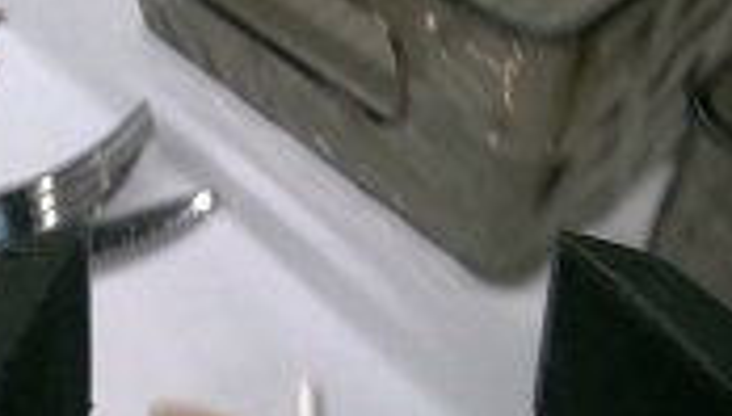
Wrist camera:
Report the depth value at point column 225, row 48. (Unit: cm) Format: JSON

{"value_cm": 25}

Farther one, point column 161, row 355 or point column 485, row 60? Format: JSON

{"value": "point column 161, row 355"}

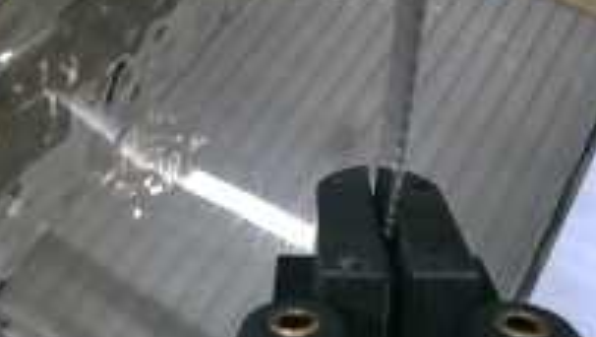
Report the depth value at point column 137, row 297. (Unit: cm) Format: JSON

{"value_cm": 23}

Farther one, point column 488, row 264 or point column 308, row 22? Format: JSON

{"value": "point column 308, row 22"}

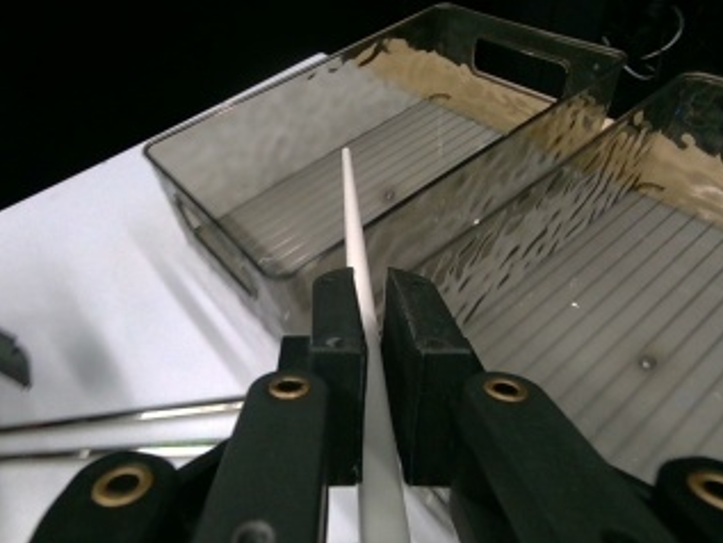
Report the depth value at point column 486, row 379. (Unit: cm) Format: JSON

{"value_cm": 7}

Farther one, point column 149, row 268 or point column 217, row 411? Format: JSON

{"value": "point column 149, row 268"}

